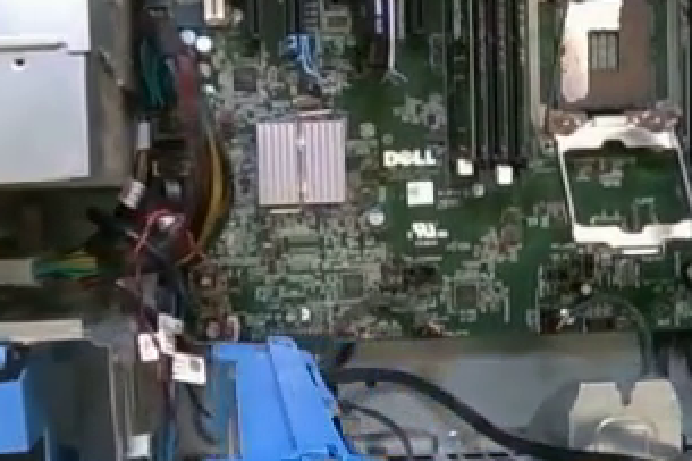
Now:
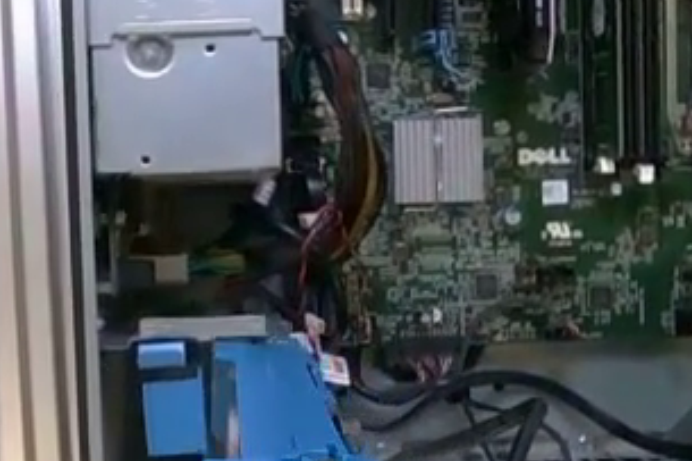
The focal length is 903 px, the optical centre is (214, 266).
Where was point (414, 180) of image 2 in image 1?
[278, 182]
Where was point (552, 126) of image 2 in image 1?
[417, 127]
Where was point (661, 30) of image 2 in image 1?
[523, 33]
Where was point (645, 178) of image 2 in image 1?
[504, 179]
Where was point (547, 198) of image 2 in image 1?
[413, 199]
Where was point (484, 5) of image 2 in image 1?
[349, 10]
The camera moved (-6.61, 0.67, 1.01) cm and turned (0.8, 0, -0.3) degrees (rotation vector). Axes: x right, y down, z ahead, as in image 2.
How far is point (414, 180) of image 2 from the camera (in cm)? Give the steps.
In image 1: (278, 182)
Lens distortion: small
Corrected for the turn = (278, 182) rotated by (-0.8, 0, 0.3) degrees = (278, 195)
Parallax in x = 278 − 414 = -136 px
Pixels from centre = 278 − 214 = 64 px
Depth = (focal length × move right − pixels from centre × move ahead) ÷ parallax = (903 × (-6.61) − 64 × 1.01) ÷ (-136) = (-5968.83 − 64.64) ÷ (-136) = -6033.47 ÷ (-136) = 44.4 cm
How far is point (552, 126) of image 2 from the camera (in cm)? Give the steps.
In image 1: (417, 127)
Lens distortion: small
Corrected for the turn = (417, 127) rotated by (-0.8, 0, 0.3) degrees = (417, 141)
Parallax in x = 417 − 552 = -135 px
Pixels from centre = 417 − 214 = 203 px
Depth = (focal length × move right − pixels from centre × move ahead) ÷ parallax = (903 × (-6.61) − 203 × 1.01) ÷ (-135) = (-5968.83 − 205.03) ÷ (-135) = -6173.86 ÷ (-135) = 45.7 cm
